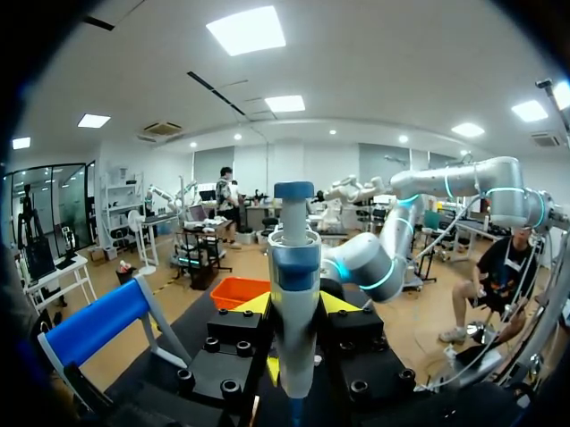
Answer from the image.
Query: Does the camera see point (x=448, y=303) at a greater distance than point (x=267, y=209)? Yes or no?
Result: no
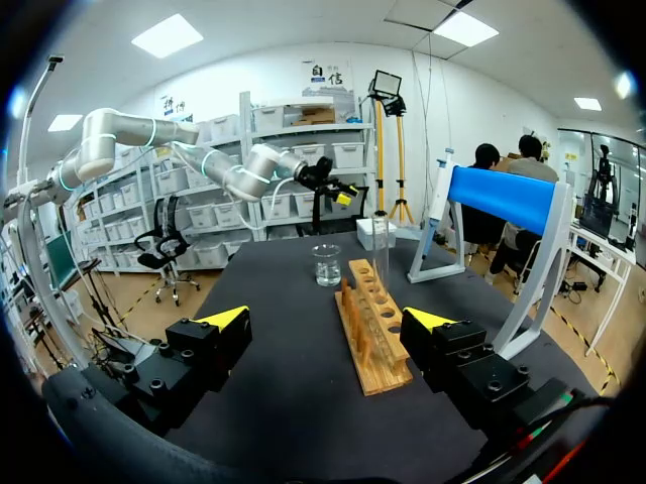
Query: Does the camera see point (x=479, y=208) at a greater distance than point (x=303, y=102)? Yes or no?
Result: no
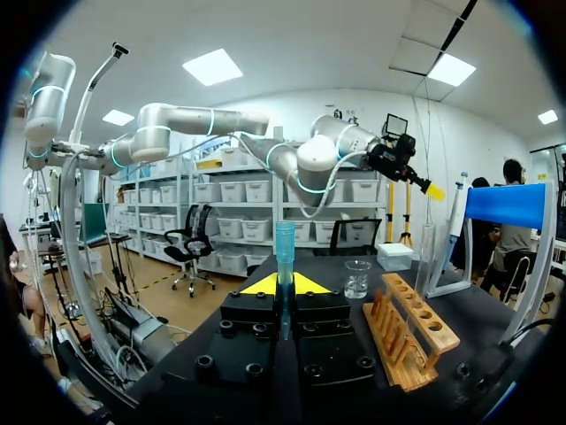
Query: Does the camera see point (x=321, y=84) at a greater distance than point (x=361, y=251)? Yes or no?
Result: yes
